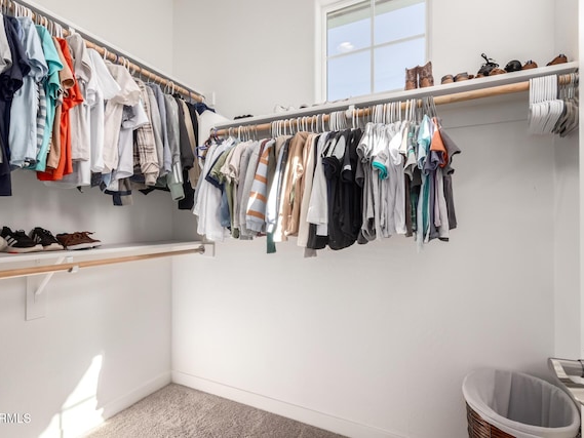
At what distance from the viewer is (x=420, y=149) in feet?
4.07

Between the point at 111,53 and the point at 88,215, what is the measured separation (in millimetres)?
904

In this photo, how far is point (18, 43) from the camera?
3.70ft

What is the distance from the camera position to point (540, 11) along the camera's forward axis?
4.75 ft

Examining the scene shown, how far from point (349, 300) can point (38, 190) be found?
176 centimetres

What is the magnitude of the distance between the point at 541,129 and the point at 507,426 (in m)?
1.13

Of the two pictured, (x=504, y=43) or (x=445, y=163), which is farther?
(x=504, y=43)

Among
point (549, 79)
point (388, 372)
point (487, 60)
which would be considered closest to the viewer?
point (549, 79)

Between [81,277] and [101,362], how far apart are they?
545 mm

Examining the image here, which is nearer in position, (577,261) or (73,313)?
(577,261)

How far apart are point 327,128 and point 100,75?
3.67ft

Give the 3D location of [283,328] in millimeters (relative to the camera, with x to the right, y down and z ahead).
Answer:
(-53, 697, 1966)

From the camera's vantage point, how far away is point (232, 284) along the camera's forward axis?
7.02 ft

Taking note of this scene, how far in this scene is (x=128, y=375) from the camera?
2.02m

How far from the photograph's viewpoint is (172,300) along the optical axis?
237 centimetres

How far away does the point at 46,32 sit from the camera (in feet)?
4.03

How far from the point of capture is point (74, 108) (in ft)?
4.35

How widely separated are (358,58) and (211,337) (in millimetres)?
2108

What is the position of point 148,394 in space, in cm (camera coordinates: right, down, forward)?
(-100, 123, 215)

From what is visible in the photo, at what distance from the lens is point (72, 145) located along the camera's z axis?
51.0 inches

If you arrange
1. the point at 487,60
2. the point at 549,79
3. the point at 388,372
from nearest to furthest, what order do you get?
the point at 549,79 < the point at 487,60 < the point at 388,372

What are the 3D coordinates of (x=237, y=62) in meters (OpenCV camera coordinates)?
(-0.38, -1.11, 2.18)

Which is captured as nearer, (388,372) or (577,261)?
(577,261)
